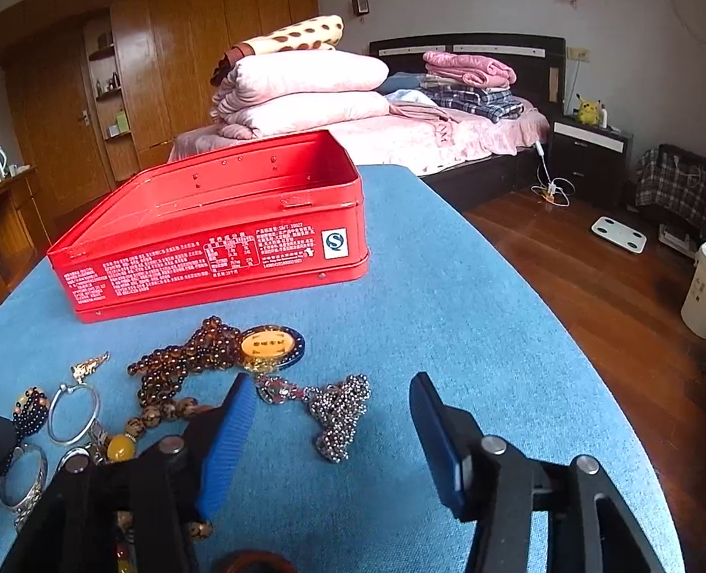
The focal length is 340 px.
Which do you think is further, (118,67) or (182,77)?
(182,77)

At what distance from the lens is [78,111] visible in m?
2.320

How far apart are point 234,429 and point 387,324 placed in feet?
0.398

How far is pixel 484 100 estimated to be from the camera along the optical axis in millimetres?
1409

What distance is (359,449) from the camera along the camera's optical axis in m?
0.128

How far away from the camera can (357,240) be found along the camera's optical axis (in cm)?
21.8

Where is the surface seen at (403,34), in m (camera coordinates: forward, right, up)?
(2.431, 0.495, 2.302)

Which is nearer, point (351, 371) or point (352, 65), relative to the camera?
point (351, 371)

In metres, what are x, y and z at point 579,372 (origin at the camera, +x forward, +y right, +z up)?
(0.148, 0.123, -0.045)

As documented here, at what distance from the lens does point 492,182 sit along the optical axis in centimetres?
158.8

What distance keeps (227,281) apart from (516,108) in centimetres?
185.0

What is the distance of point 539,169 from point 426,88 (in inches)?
33.26

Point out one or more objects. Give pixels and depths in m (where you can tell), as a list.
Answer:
- orange pendant [271,348]: 0.173 m
- amber bead string [189,356]
- open red tin [222,257]: 0.206 m
- silver ball chain [340,416]

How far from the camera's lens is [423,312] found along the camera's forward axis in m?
0.199

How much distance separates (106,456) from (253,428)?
7.8cm

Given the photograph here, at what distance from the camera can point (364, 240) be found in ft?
0.735

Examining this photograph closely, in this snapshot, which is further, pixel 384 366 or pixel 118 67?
pixel 118 67

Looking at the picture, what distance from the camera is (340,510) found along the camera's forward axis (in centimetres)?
10.7
